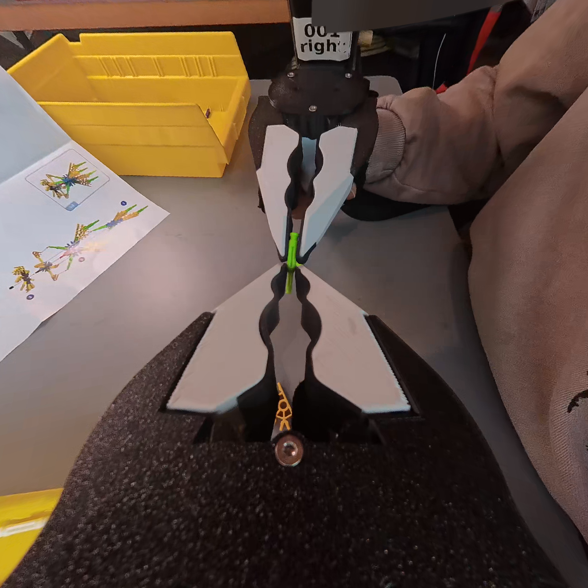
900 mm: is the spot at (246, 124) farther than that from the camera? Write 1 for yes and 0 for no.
0

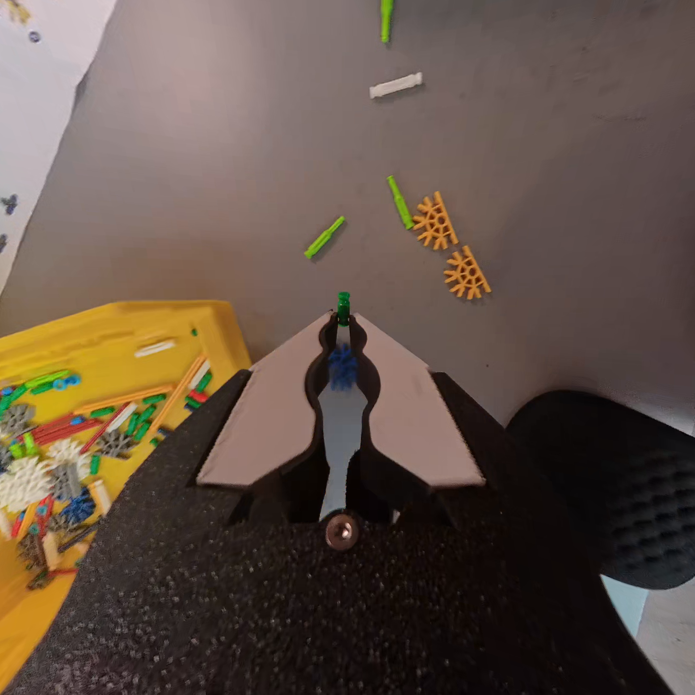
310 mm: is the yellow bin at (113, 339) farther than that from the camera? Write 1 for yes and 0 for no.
0

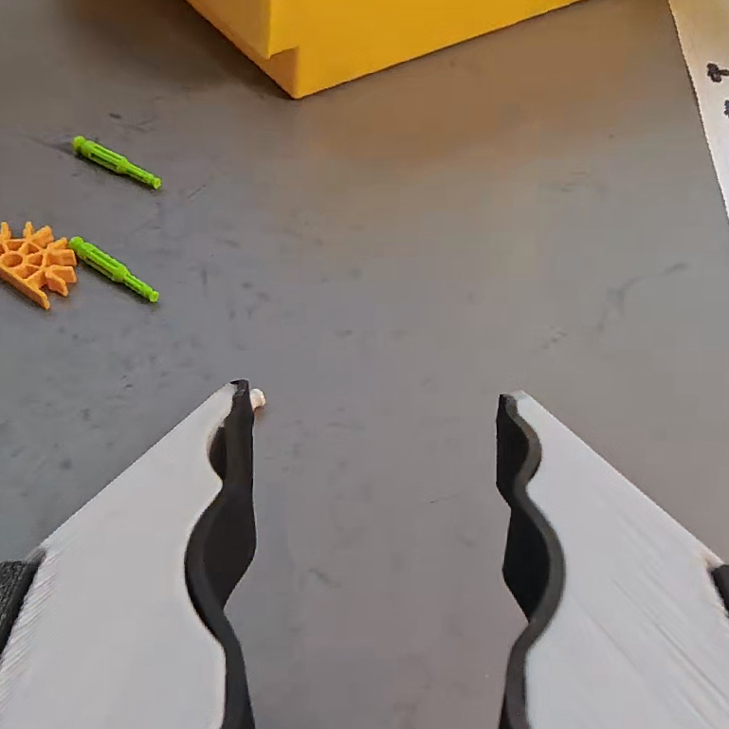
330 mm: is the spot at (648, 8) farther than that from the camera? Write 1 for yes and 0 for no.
1

